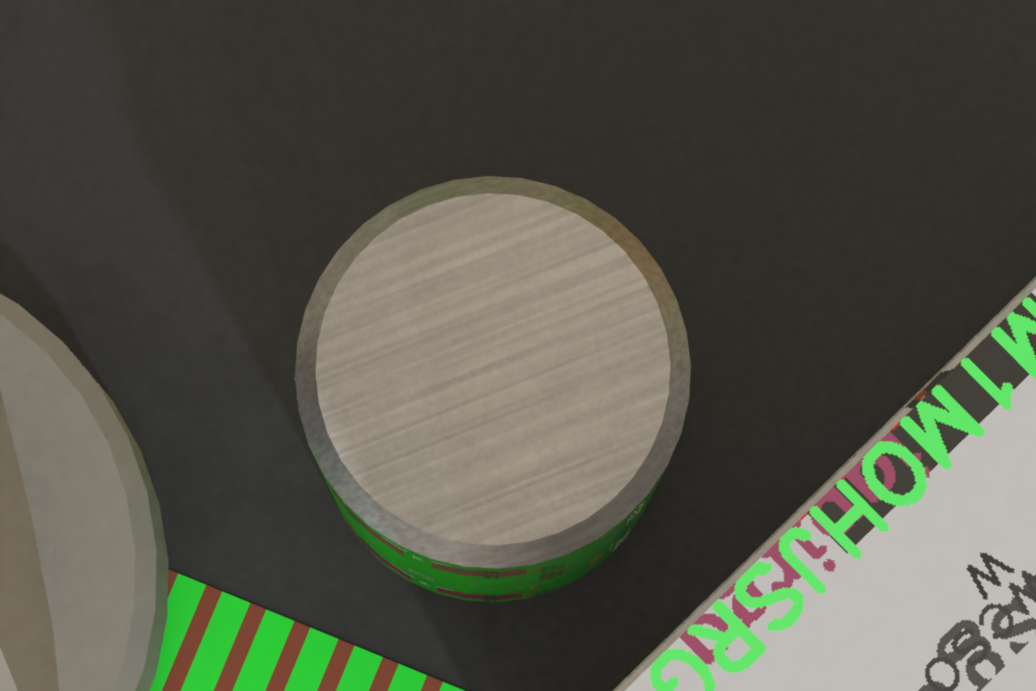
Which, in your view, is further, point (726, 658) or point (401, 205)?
point (401, 205)

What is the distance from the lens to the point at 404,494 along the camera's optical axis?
24.98 inches

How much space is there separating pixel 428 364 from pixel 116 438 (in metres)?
0.10

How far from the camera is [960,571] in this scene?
1.485 feet

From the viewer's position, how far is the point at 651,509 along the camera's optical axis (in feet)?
2.44

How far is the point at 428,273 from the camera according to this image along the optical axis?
25.20 inches

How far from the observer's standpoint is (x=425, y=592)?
74.2 cm

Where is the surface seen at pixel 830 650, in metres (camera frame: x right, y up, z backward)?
(0.041, -0.040, -0.451)

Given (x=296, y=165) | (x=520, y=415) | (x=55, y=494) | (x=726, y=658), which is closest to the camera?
(x=726, y=658)

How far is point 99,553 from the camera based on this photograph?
70.6 cm

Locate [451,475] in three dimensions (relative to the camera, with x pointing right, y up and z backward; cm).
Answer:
(-1.2, -2.4, -63.5)

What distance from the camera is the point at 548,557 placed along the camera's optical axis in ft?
2.09

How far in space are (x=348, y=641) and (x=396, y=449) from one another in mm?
115

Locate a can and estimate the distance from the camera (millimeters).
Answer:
[492,385], 637 millimeters

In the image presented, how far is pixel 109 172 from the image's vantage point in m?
0.75

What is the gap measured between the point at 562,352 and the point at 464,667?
12.4cm

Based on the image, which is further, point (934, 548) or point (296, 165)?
point (296, 165)

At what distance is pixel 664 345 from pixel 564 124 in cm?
12.8
